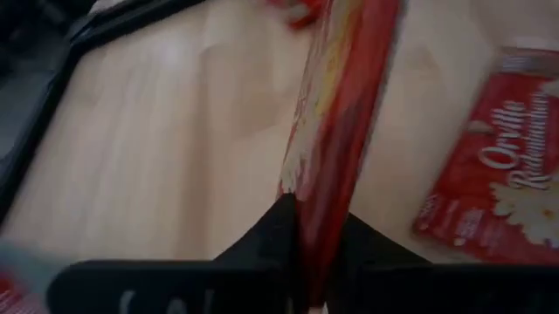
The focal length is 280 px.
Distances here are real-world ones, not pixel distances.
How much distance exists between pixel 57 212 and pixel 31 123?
0.173 meters

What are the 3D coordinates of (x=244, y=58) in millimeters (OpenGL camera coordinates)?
(-41, 110, -306)

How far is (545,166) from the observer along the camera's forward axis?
143 millimetres

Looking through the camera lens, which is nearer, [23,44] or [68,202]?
[68,202]

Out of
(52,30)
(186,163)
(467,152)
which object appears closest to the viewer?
(467,152)

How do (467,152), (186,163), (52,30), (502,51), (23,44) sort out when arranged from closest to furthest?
1. (467,152)
2. (502,51)
3. (186,163)
4. (52,30)
5. (23,44)

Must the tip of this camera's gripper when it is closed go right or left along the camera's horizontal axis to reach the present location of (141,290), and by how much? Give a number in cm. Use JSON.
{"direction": "left", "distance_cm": 2.7}

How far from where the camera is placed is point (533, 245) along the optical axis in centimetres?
12.9

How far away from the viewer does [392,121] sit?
0.207 m

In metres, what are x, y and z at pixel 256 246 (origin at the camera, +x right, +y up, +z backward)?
(-0.006, -0.020, -0.065)

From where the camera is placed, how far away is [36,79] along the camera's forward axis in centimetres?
42.5

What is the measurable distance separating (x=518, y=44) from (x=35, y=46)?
395.1 centimetres

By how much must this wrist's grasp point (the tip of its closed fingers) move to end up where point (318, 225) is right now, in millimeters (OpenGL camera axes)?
(-1, 3, 42)

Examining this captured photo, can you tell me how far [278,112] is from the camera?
250mm

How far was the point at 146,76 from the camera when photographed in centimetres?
35.6

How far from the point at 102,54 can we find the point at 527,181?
1.717ft

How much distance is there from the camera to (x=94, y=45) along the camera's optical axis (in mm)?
449

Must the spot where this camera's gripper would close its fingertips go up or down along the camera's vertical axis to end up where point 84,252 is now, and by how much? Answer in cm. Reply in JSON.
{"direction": "down", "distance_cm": 6.2}

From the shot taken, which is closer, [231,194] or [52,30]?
[231,194]

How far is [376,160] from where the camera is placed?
0.196m

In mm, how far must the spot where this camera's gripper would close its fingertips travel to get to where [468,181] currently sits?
103

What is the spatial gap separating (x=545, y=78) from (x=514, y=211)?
9.9 cm

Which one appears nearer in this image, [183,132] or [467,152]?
[467,152]

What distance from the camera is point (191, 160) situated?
25.7 cm

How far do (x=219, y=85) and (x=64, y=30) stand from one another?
113.73 inches

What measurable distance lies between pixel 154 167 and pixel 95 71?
0.248 meters

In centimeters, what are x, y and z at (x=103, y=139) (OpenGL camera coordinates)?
(-20.3, 2.2, -31.9)
